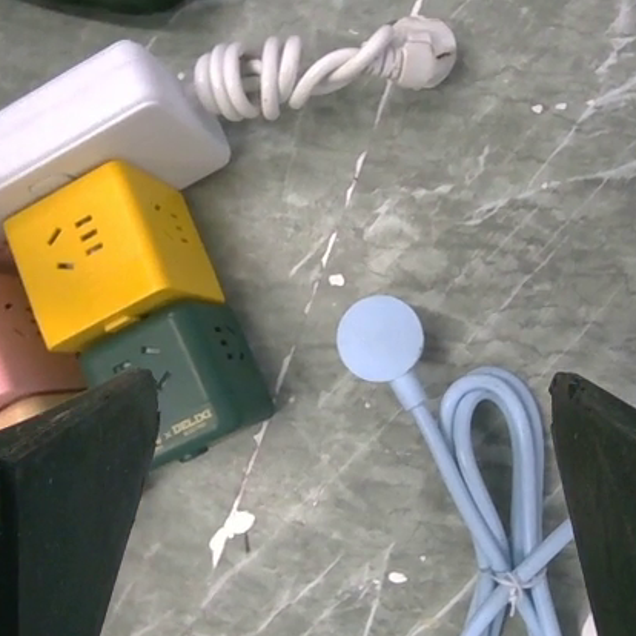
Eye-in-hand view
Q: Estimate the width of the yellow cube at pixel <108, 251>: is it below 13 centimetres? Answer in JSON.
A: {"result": true}
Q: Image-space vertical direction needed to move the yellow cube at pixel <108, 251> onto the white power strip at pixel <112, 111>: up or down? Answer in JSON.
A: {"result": "up"}
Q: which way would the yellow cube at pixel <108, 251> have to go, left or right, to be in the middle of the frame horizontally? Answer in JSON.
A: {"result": "right"}
